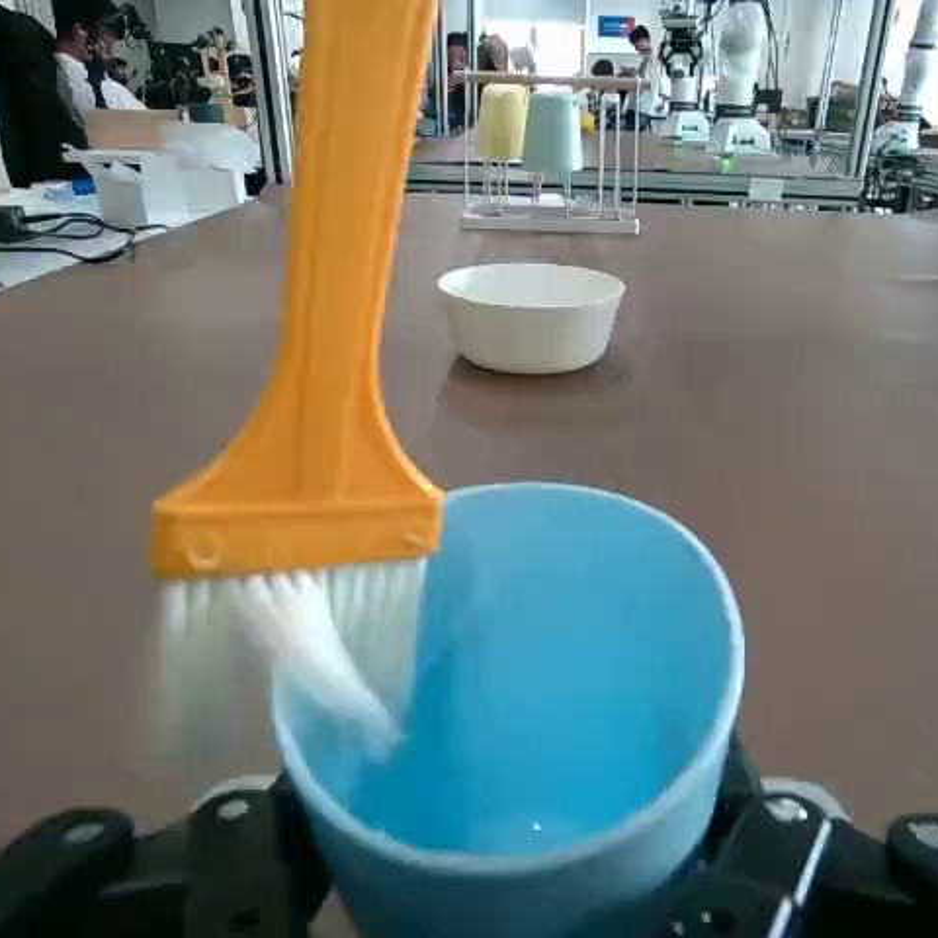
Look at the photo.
Is the closest approach of the TCP's axis to the light-blue cup seen at 544,796 within 42 mm?
[1] Yes [2] No
-> [1] Yes
Tell the distance of the fingers tips to the brush.
[1] 103 mm [2] 70 mm [3] 32 mm [4] 47 mm
-> [2] 70 mm
Tell me the along-axis distance from the gripper's tips to the light-blue cup seen at 544,796.
-> 6 mm
